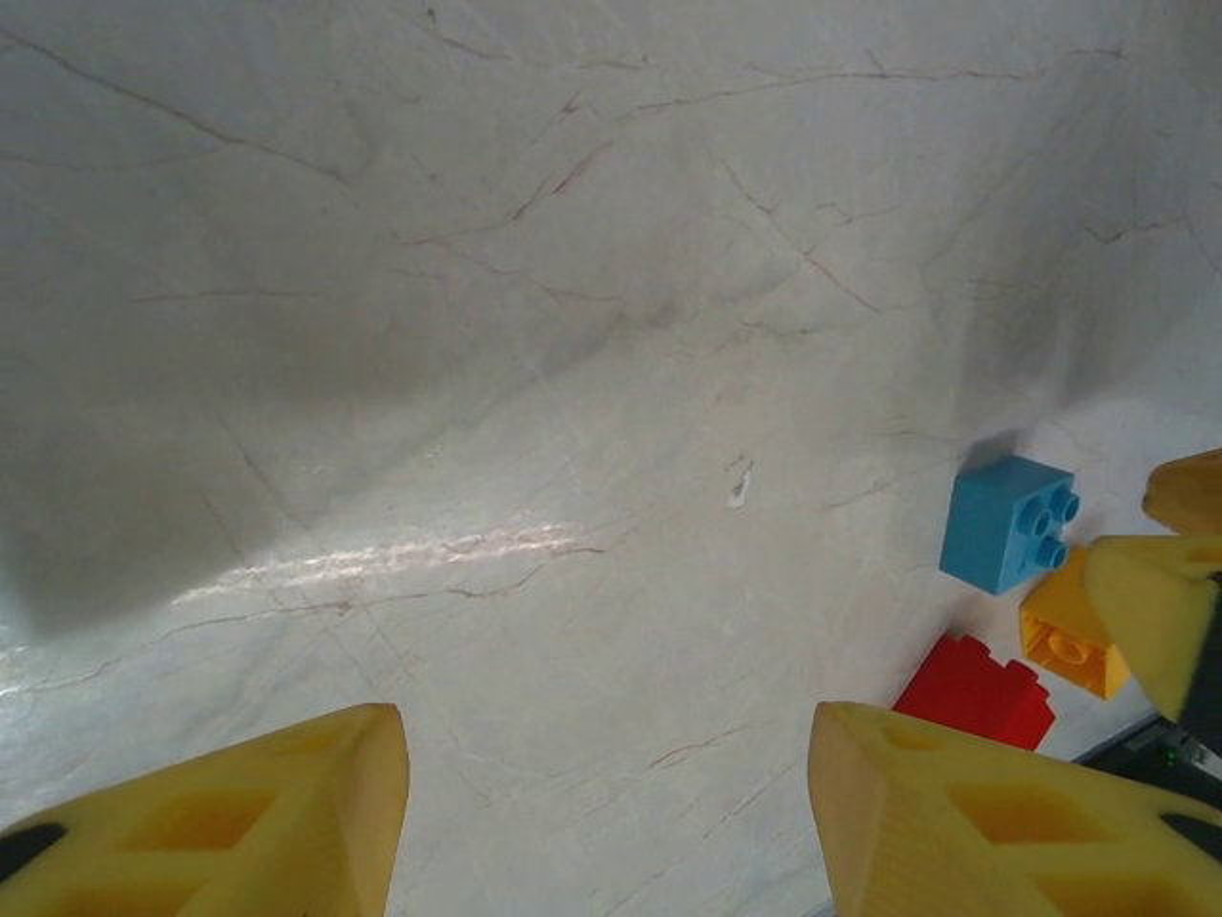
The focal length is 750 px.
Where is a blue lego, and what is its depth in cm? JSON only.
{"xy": [1012, 505], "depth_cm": 20.9}
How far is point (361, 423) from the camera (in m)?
0.117
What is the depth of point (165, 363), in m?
0.099
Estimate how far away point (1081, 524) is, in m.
0.284
